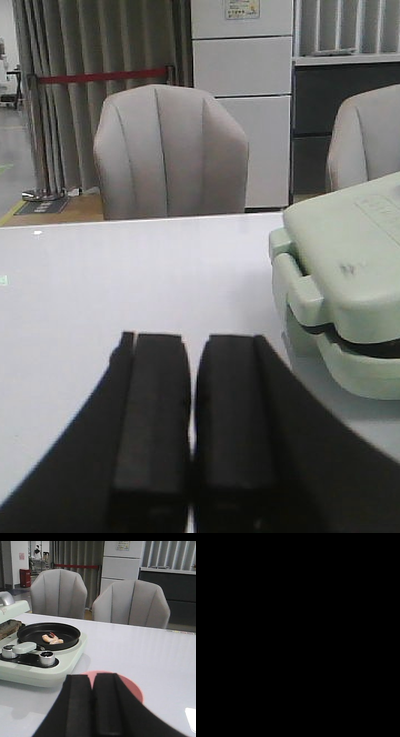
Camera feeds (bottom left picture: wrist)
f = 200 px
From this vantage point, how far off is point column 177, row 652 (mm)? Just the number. 679
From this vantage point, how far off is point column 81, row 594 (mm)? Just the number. 1698
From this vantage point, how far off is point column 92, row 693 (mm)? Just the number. 97
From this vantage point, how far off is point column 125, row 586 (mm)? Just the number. 1340
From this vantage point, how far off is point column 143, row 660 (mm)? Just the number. 606
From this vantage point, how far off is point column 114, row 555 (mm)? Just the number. 3069
